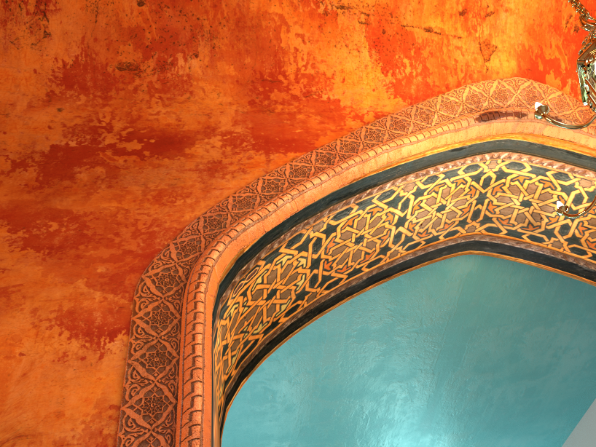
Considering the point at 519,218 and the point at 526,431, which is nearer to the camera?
the point at 519,218

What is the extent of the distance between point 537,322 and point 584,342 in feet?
2.59

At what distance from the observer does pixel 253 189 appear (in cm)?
331

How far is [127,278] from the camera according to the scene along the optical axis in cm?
285

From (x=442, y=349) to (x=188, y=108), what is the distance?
3276mm

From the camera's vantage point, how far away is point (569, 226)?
14.0 feet

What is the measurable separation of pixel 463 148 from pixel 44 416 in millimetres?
2690

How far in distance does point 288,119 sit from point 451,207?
1.28 metres

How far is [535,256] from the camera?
4563mm

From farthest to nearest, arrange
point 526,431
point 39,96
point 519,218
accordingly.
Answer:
point 526,431
point 519,218
point 39,96

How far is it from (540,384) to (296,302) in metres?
3.82

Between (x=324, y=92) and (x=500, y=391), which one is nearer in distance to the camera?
(x=324, y=92)

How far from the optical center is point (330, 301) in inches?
163

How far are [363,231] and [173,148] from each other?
3.86 ft

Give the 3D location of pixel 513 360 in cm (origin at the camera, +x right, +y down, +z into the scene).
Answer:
(217, 139, 593)

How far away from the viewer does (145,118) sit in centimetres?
369

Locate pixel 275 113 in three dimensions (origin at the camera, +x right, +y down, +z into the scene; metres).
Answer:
(-0.13, -0.63, 3.81)

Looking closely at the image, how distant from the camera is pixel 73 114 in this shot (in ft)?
12.0

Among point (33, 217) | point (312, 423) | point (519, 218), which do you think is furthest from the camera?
point (312, 423)

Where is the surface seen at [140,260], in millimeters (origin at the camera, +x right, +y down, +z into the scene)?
(-667, 171, 2928)

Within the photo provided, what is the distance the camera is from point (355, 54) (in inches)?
157

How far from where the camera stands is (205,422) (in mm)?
2280

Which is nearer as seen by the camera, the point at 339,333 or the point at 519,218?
the point at 519,218
